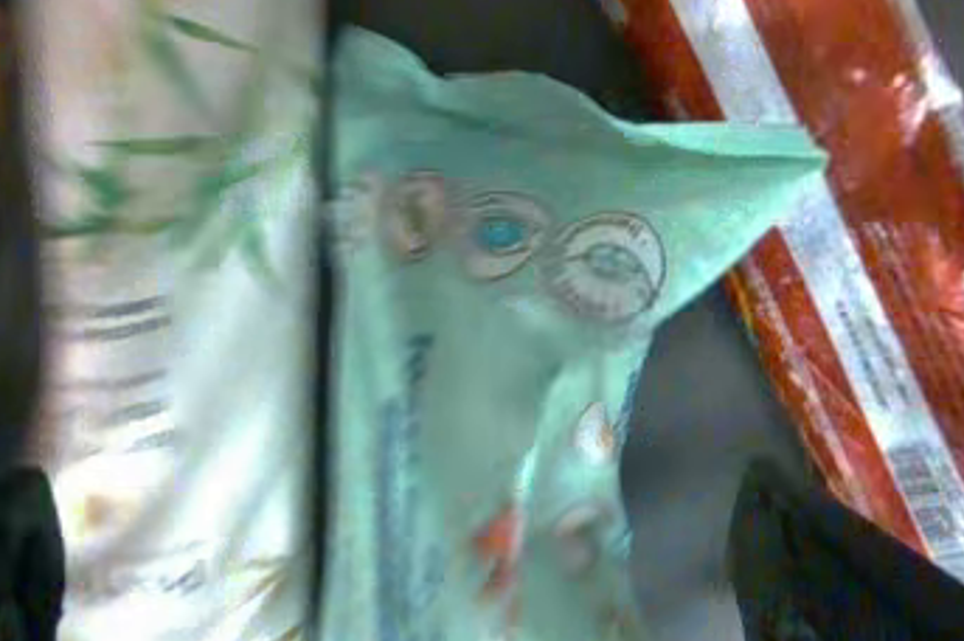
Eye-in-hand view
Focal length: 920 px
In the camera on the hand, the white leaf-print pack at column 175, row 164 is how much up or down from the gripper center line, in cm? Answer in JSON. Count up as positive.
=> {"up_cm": 1.2}
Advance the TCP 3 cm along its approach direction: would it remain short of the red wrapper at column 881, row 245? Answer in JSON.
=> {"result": true}
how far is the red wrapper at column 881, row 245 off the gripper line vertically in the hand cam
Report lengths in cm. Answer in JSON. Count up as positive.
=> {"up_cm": 0.7}
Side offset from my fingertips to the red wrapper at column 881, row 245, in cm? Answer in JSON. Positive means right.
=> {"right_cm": 7.1}
